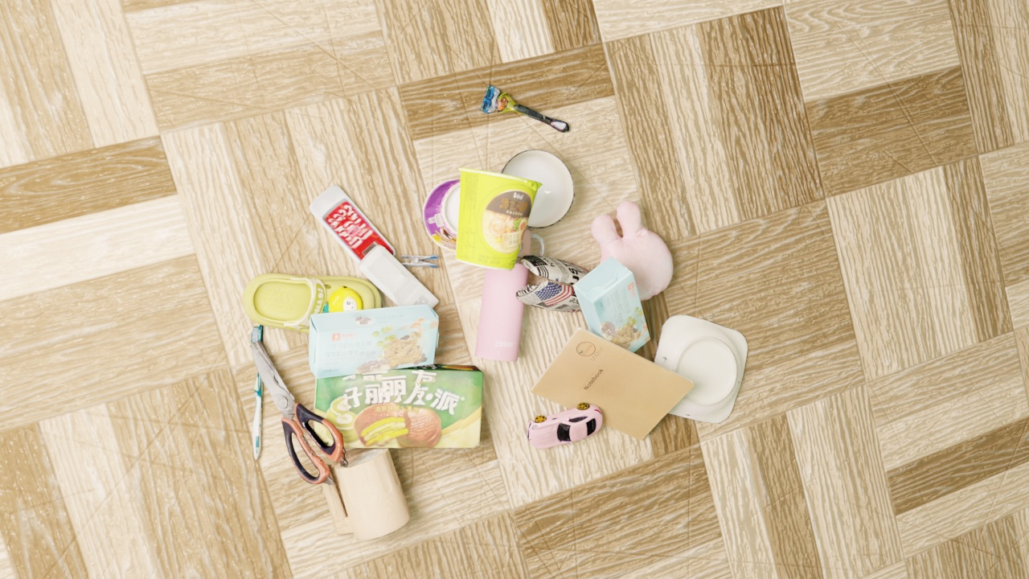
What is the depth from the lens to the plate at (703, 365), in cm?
120.1
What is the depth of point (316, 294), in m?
0.99
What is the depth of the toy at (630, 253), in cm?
115.2
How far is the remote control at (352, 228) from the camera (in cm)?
106.6
